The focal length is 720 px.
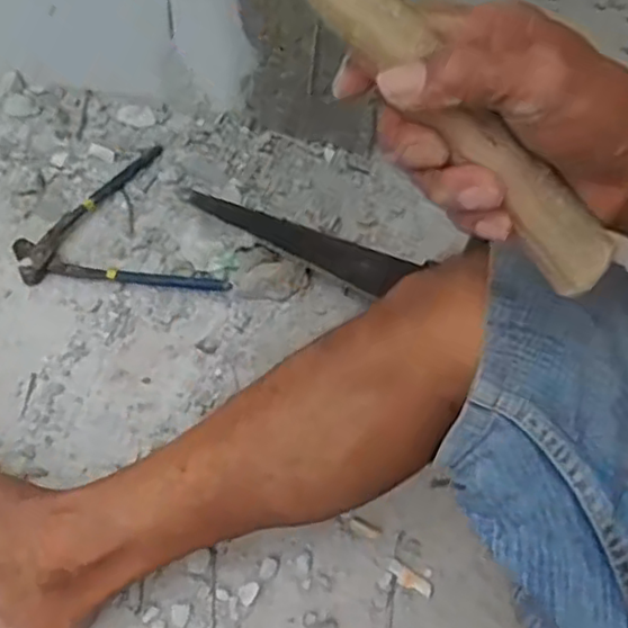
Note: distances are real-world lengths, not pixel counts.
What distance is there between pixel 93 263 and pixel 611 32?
0.860 m

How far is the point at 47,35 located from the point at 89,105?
0.091 metres

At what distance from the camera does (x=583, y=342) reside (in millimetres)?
380

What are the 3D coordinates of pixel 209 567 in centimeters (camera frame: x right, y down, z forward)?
(-8.3, 19.9, 57.3)

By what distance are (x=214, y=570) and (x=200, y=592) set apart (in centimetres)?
2.0

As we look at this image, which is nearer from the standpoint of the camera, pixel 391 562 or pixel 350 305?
pixel 391 562

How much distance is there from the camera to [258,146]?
2.759 feet

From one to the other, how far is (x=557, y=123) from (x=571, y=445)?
186mm

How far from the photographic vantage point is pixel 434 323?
1.331 ft

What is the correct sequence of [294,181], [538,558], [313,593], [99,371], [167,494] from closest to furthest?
[538,558] → [167,494] → [313,593] → [99,371] → [294,181]

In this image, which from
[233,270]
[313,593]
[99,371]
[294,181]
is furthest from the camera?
[294,181]

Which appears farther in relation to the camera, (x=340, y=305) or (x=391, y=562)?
(x=340, y=305)

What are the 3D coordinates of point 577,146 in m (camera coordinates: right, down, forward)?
(0.100, -0.064, 0.276)

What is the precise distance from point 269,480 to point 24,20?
651mm

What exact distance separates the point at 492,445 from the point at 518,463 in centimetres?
1.6

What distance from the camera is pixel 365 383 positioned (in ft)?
1.403

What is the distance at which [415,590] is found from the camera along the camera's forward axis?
22.65 inches

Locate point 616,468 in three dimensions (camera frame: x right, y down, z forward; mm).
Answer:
(155, 79, 380)

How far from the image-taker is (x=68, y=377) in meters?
0.660

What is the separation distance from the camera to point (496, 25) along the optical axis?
28.3cm

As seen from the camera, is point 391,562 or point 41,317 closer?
point 391,562

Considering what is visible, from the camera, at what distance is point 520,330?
15.25 inches

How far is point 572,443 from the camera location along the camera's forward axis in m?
0.383
